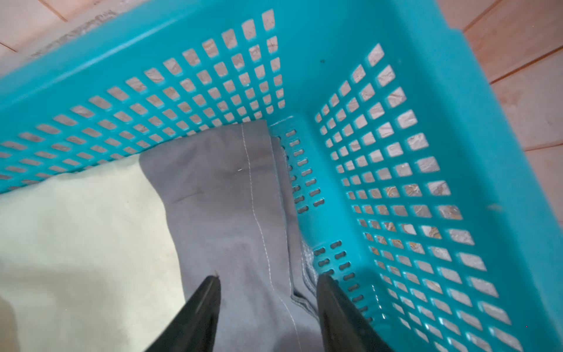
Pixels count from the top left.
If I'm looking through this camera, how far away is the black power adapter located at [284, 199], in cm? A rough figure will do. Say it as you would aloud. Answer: No black power adapter visible
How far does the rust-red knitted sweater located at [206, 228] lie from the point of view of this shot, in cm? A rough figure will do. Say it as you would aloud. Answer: Not in frame
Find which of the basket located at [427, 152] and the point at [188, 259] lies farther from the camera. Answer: The point at [188, 259]
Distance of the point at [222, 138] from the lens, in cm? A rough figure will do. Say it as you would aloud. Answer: Sixteen centimetres
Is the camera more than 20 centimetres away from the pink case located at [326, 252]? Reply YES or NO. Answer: Pink case not found
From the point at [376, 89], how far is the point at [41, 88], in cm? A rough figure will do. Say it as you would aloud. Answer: Sixteen centimetres
